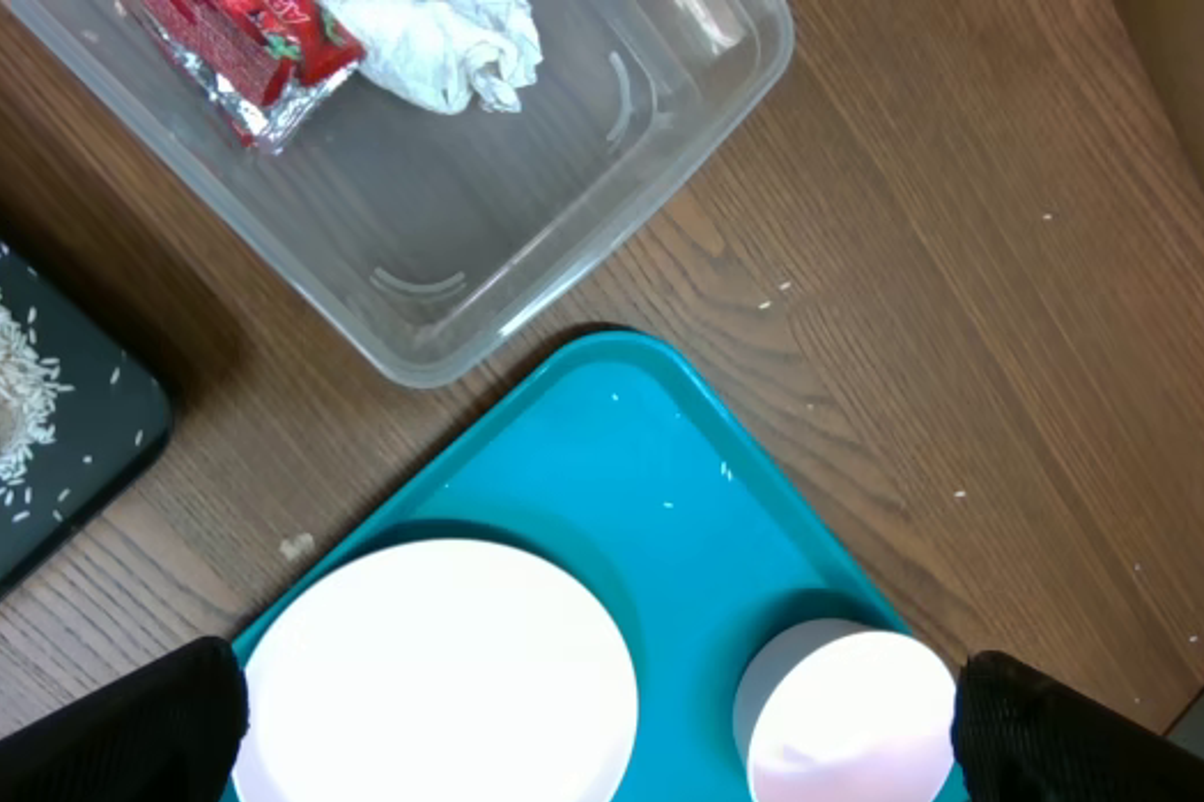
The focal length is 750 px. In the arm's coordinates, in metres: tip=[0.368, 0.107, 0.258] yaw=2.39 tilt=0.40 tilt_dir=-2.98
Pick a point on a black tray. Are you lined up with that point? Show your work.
Black tray: at (111, 417)
Where the gripper would land: (458, 413)
Offset right in the picture ≈ -0.139 m
Offset up in the picture ≈ 0.004 m
Picture right, in the arm's axes = (cos(yaw), sin(yaw)) = (cos(2.39), sin(2.39)) = (-0.731, 0.683)
Picture up, in the arm's axes = (-sin(yaw), cos(yaw)) = (-0.683, -0.731)
Move = offset right × picture right + offset up × picture up = -0.139 × (-0.731, 0.683) + 0.004 × (-0.683, -0.731) = (0.099, -0.098) m
Target = tip + move = (0.368, 0.107) + (0.099, -0.098) = (0.467, 0.009) m
Length of the move = √(0.099² + (-0.098)²) = 0.139 m
Lined up (within 0.02 m)? 0.139 ≥ 0.02, so no
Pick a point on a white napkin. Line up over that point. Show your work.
White napkin: at (453, 47)
Where the gripper would land: (458, 413)
Offset right in the picture ≈ -0.003 m
Offset up in the picture ≈ 0.145 m
Picture right, in the arm's axes = (cos(yaw), sin(yaw)) = (cos(2.39), sin(2.39)) = (-0.731, 0.683)
Picture up, in the arm's axes = (-sin(yaw), cos(yaw)) = (-0.683, -0.731)
Move = offset right × picture right + offset up × picture up = -0.003 × (-0.731, 0.683) + 0.145 × (-0.683, -0.731) = (-0.097, -0.108) m
Target = tip + move = (0.368, 0.107) + (-0.097, -0.108) = (0.271, -0.001) m
Length of the move = √((-0.097)² + (-0.108)²) = 0.145 m
Already lined up (within 0.02 m)? 0.145 ≥ 0.02, so no
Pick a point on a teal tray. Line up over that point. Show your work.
Teal tray: at (607, 472)
Where the gripper would land: (458, 413)
Offset right in the picture ≈ 0.071 m
Offset up in the picture ≈ -0.031 m
Picture right, in the arm's axes = (cos(yaw), sin(yaw)) = (cos(2.39), sin(2.39)) = (-0.731, 0.683)
Picture up, in the arm's axes = (-sin(yaw), cos(yaw)) = (-0.683, -0.731)
Move = offset right × picture right + offset up × picture up = 0.071 × (-0.731, 0.683) + (-0.031) × (-0.683, -0.731) = (-0.031, 0.071) m
Target = tip + move = (0.368, 0.107) + (-0.031, 0.071) = (0.337, 0.178) m
Length of the move = √((-0.031)² + 0.071²) = 0.077 m
Already lined up (within 0.02 m)? 0.077 ≥ 0.02, so no
